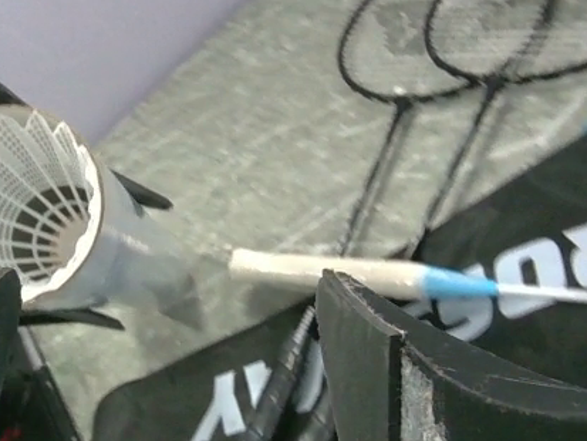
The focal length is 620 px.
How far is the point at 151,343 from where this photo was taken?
55.4cm

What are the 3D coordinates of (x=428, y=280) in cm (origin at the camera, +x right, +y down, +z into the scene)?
(8.8, 4.0, 43.4)

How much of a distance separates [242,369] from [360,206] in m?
0.170

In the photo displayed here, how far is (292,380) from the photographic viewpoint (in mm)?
453

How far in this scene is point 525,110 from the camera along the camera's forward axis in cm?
54.0

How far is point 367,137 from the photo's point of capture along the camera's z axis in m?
0.594

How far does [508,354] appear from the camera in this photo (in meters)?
0.401

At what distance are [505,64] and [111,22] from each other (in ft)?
1.526

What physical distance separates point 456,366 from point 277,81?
2.097 feet

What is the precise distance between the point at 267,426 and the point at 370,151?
268 mm

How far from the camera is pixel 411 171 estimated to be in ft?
1.803

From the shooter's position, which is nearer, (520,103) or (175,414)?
(175,414)

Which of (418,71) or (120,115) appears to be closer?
(418,71)

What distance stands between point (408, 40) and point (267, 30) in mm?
206

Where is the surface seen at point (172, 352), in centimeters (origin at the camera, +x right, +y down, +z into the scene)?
(-10.8, 11.6, 53.8)

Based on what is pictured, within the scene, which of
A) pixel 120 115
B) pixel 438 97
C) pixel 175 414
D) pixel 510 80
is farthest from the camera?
pixel 120 115

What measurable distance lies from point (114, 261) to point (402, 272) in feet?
0.887

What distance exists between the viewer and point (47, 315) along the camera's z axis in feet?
1.119

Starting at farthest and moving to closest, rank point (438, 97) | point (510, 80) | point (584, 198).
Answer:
point (438, 97) → point (510, 80) → point (584, 198)

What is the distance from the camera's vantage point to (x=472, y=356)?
96mm

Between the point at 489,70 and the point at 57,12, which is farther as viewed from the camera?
the point at 57,12

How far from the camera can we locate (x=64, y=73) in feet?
2.429

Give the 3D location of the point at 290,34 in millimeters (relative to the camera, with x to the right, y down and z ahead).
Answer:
(-6, -224, 747)
